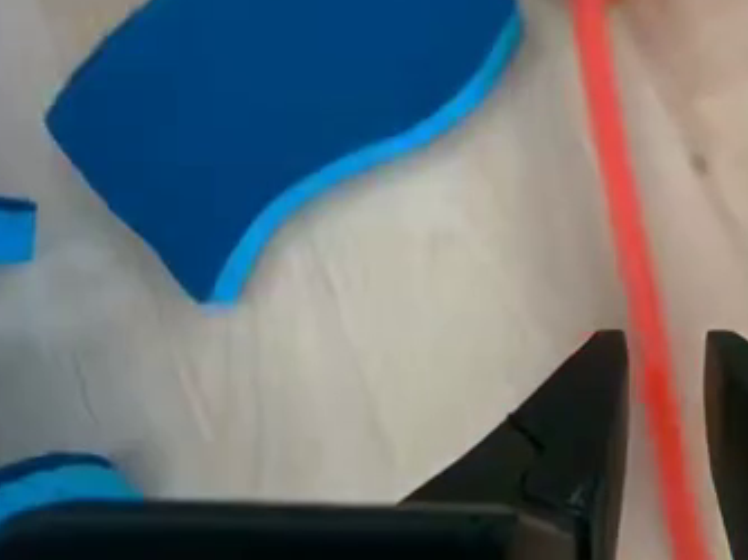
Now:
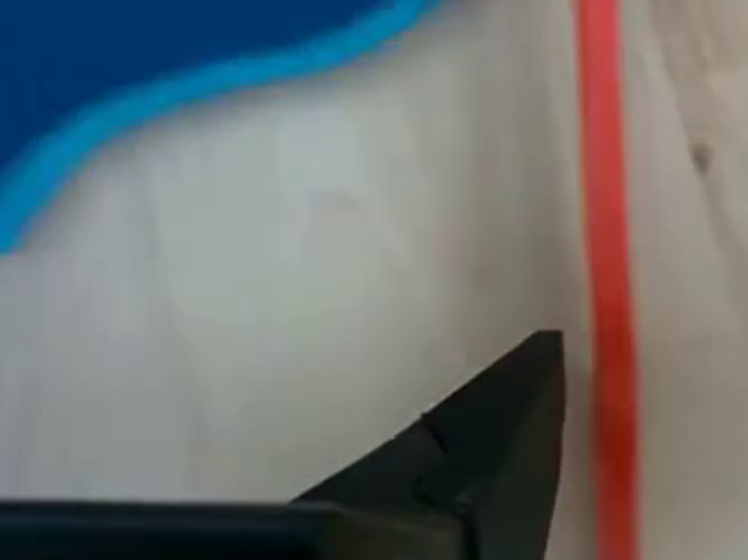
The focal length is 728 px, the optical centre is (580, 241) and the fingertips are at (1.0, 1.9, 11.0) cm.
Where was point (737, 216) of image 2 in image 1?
[736, 207]
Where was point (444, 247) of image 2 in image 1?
[523, 263]
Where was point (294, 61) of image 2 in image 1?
[404, 145]
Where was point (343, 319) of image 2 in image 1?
[460, 325]
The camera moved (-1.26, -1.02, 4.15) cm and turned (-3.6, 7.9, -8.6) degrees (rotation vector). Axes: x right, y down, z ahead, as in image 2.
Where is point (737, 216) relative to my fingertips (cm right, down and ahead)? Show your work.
Same point in image 1: (736, 207)
Lens distortion: small
Without the rotation = (736, 207) rotated by (3.6, -7.9, 8.6) degrees = (641, 178)
Shift in x = 641 - 737 = -96 px
Pixels from centre = 641 - 580 = 61 px
Depth = (focal length * move right - pixels from centre * move ahead) / shift = (728 * (-1.26) - 61 * 4.15) / (-96) = (-917.28 - 253.15) / (-96) = -1170.43 / (-96) = 12.2 cm
Right of the camera = (x - centre x) * depth / focal length = (737 - 580) * 12.2 / 728 = 2.6 cm
Down from the camera = (y - centre y) * depth / focal length = (216 - 241) * 12.2 / 728 = -0.4 cm
From the fingertips = (right, down, depth) - fingertips = (2.6, -0.4, 12.2) - (1.0, 1.9, 11.0) = (1.6, -2.3, 1.2) cm
Between the fingers? no
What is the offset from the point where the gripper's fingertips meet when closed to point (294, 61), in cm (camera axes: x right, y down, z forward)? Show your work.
Same point in image 1: (404, 145)
Lens distortion: small
Without the rotation = (404, 145) rotated by (3.6, -7.9, 8.6) degrees = (312, 58)
Shift in x = 312 - 294 = 18 px
Pixels from centre = 312 - 580 = -268 px
Depth = (focal length * move right - pixels from centre * move ahead) / shift = (728 * (-1.26) - (-268) * 4.15) / 18 = (-917.28 - (-1112.2)) / 18 = 194.92 / 18 = 10.8 cm
Right of the camera = (x - centre x) * depth / focal length = (294 - 580) * 10.8 / 728 = -4.2 cm
Down from the camera = (y - centre y) * depth / focal length = (61 - 241) * 10.8 / 728 = -2.7 cm
From the fingertips = (right, down, depth) - fingertips = (-4.2, -2.7, 10.8) - (1.0, 1.9, 11.0) = (-5.2, -4.6, -0.2) cm
Between the fingers? no
